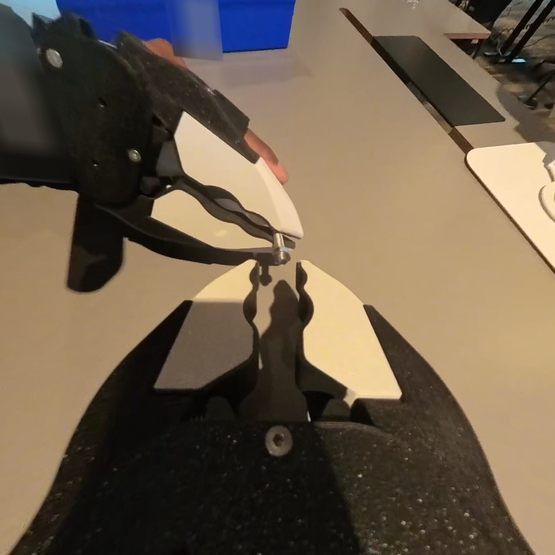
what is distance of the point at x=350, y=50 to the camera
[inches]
15.1
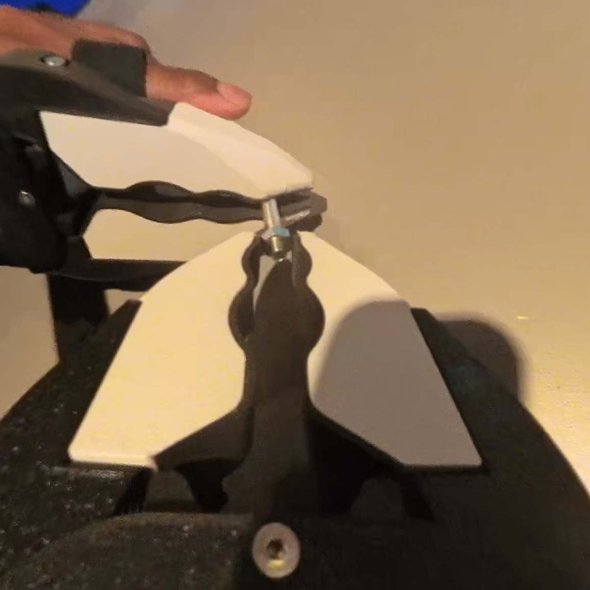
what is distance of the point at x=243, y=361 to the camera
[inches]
3.1
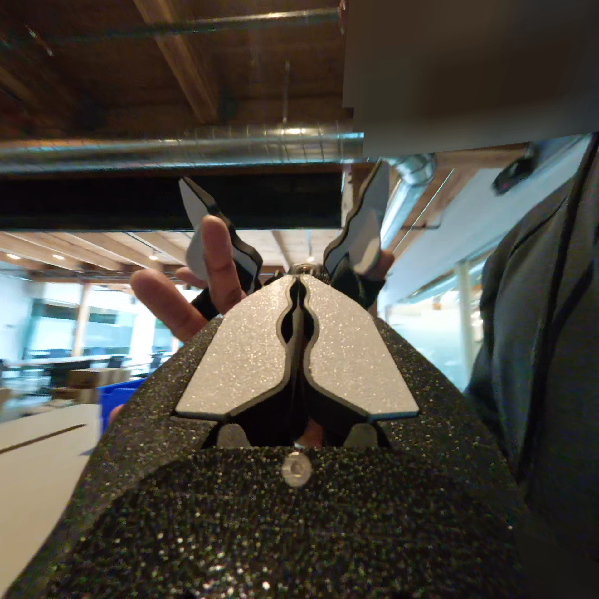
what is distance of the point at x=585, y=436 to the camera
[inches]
6.3
